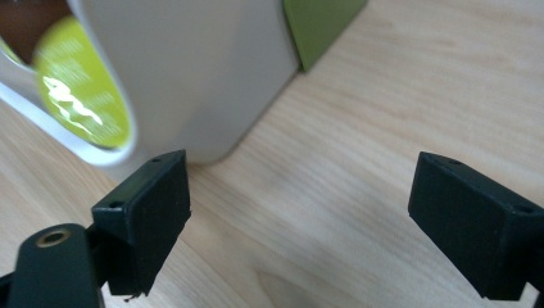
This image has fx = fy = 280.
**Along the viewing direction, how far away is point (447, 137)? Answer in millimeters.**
168 mm, roughly.

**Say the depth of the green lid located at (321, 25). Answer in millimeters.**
187 mm or so.

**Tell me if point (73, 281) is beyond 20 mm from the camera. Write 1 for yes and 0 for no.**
1

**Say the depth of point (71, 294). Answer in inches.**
That's 1.8 in.

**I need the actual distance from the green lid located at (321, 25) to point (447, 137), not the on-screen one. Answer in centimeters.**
I get 10.8 cm.

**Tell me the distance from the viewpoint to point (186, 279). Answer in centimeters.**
The depth is 12.8 cm.

